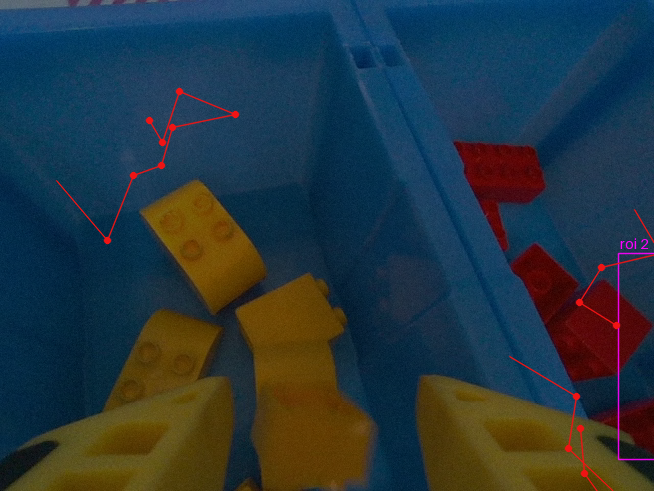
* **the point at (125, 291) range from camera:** 204 mm
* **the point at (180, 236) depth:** 179 mm
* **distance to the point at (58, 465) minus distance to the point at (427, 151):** -69 mm
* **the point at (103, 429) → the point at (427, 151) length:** 110 mm
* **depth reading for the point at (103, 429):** 67 mm
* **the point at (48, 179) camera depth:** 173 mm
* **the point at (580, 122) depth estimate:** 224 mm
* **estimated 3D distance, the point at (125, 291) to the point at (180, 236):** 52 mm
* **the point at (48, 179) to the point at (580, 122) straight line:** 274 mm
